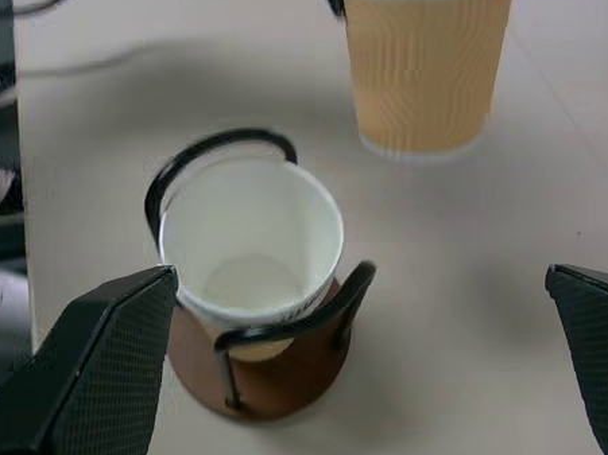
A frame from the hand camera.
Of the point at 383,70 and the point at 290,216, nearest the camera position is the point at 383,70.
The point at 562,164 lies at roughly 37.7 cm from the camera.
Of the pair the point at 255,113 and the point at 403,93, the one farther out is the point at 255,113.
